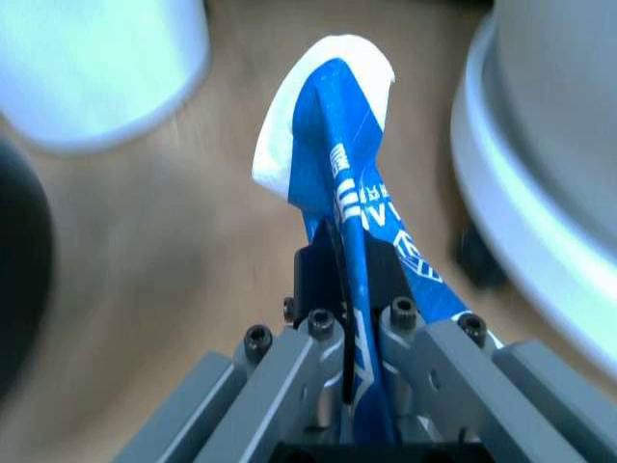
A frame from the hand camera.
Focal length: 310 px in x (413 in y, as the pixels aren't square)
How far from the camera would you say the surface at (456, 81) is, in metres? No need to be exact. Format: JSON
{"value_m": 0.53}
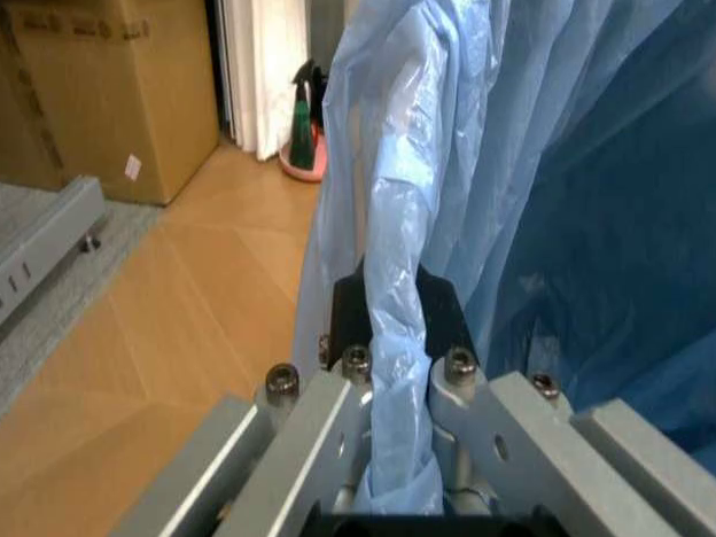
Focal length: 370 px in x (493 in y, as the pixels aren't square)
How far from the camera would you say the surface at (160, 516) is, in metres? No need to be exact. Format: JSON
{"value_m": 0.06}
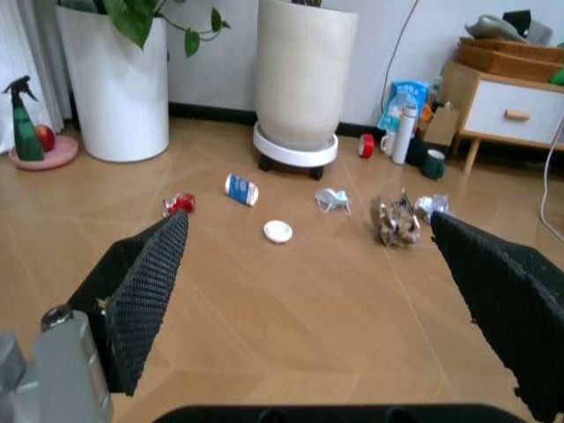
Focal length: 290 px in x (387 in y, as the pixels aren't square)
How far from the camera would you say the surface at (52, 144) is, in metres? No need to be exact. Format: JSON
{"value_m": 1.16}
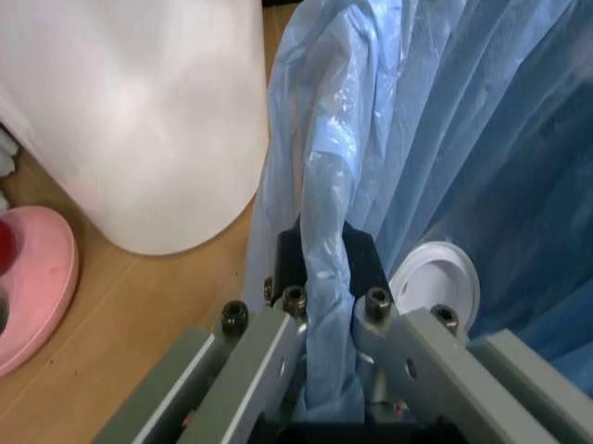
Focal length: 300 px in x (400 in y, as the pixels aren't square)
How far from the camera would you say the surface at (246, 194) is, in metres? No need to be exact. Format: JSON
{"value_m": 0.51}
